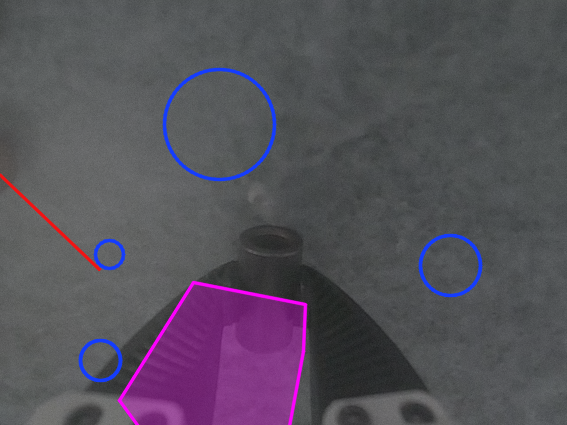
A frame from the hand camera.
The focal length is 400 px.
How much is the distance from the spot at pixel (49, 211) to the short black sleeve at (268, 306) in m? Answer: 0.072m
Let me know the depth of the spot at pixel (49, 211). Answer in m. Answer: 0.120m
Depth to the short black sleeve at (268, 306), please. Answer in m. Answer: 0.113m
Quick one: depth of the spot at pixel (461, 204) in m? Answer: 0.117m
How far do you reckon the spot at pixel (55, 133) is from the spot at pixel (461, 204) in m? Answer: 0.117m
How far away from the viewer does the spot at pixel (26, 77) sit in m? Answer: 0.106m
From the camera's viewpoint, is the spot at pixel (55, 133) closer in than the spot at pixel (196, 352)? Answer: no
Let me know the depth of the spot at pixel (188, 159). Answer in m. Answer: 0.114m
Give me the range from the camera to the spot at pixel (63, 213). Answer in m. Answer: 0.120m
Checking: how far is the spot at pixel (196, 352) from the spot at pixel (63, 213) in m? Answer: 0.064m
